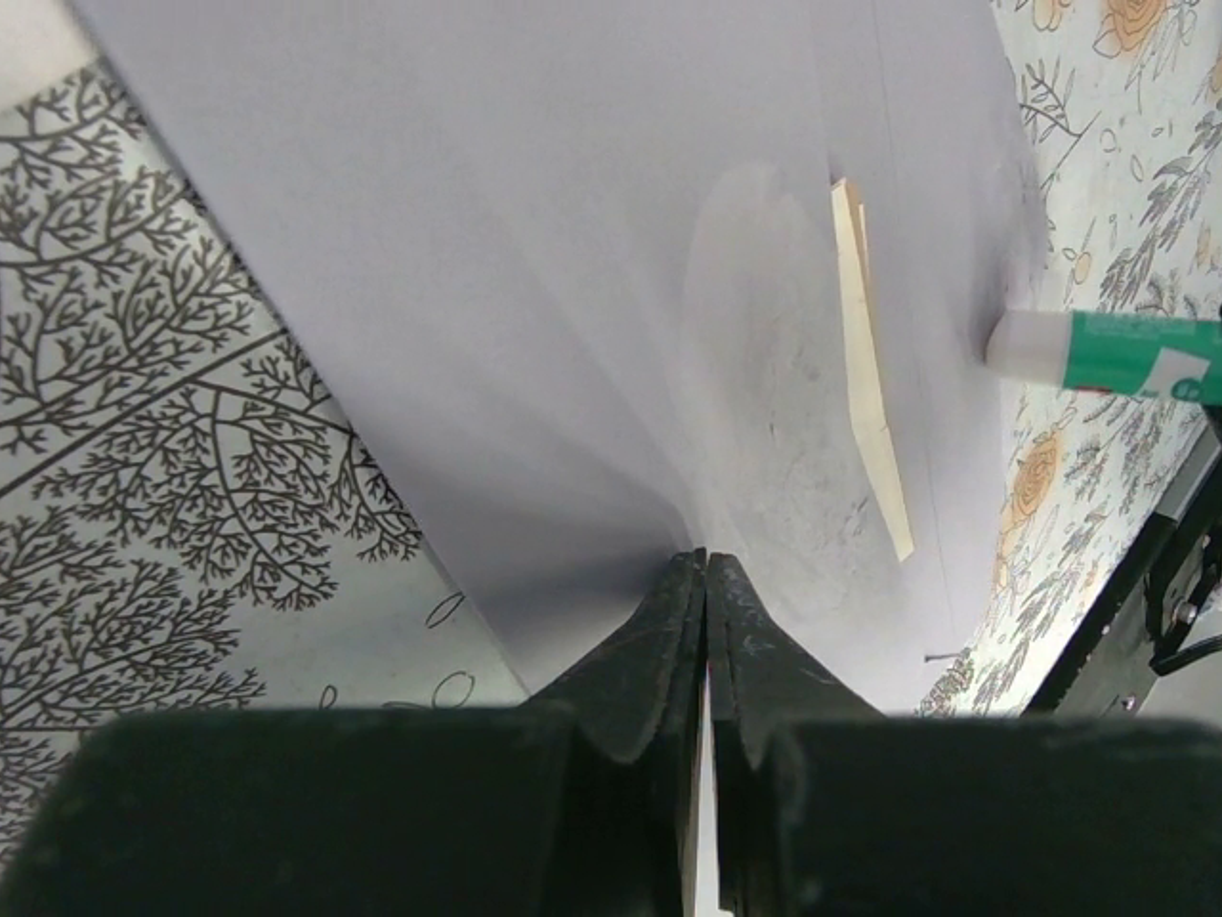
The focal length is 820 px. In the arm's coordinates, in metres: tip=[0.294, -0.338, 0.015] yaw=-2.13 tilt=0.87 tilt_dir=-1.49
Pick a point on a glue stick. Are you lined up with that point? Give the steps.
Glue stick: at (1091, 352)
Where the gripper would land if lowered straight down: (686, 560)
Offset right in the picture ~ 0.104 m
Offset up in the picture ~ 0.026 m
Picture right, in the arm's axes = (cos(yaw), sin(yaw)) = (cos(-2.13), sin(-2.13)) = (-0.531, -0.848)
Picture up, in the arm's axes = (-sin(yaw), cos(yaw)) = (0.848, -0.531)
Move = offset right * picture right + offset up * picture up = 0.104 * (-0.531, -0.848) + 0.026 * (0.848, -0.531) = (-0.033, -0.102) m
Goal = tip + move = (0.294, -0.338) + (-0.033, -0.102) = (0.261, -0.440) m
Distance to move = sqrt((-0.033)**2 + (-0.102)**2) = 0.107 m
Lined up (within 0.02 m)? 0.107 >= 0.02, so no
